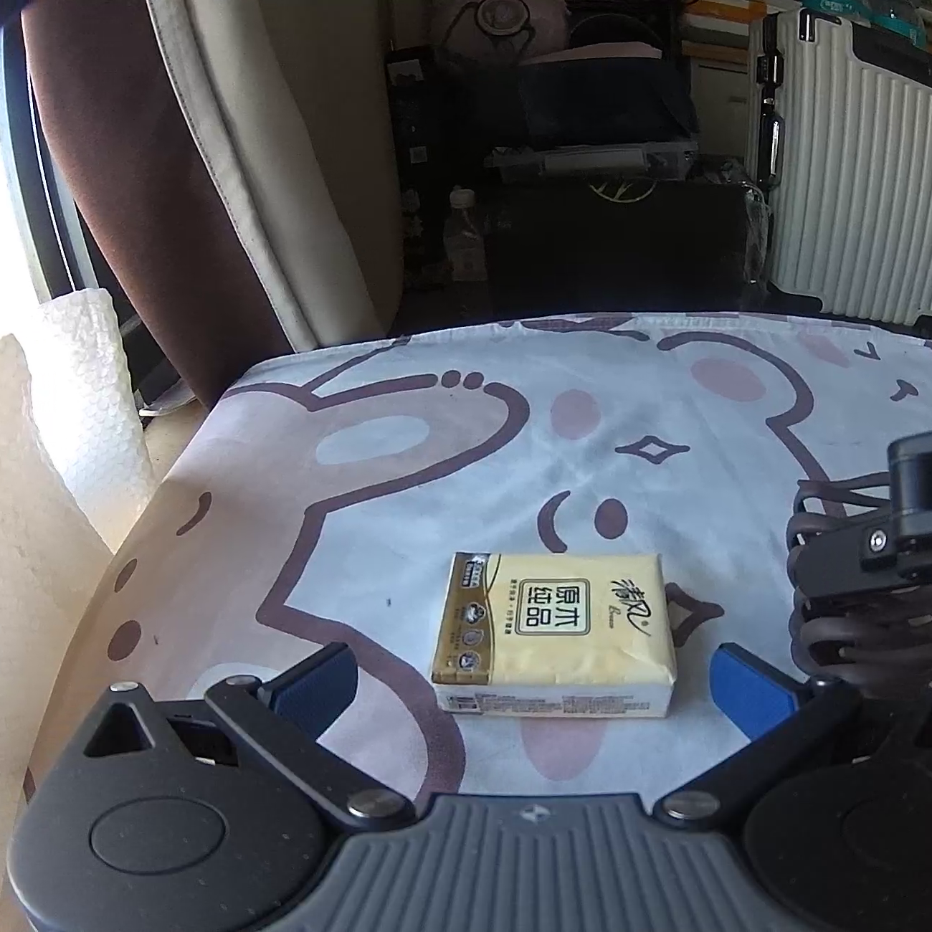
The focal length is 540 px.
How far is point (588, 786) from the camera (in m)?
0.149
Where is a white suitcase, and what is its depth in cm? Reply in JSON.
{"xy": [863, 127], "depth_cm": 47.9}
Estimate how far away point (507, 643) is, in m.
0.160
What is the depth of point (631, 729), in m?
0.162
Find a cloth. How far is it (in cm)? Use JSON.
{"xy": [313, 515], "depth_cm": 24.7}
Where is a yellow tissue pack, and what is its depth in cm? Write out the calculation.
Pixel: (568, 635)
Edges: (439, 634), (670, 636)
Span in the image = √((670 - 439)² + (636 - 634)²) = 231 px
True span ≈ 7.2 cm
Distance = focal length · true span / span in the image = 540 · 7.2 / 231 = 16.8 cm
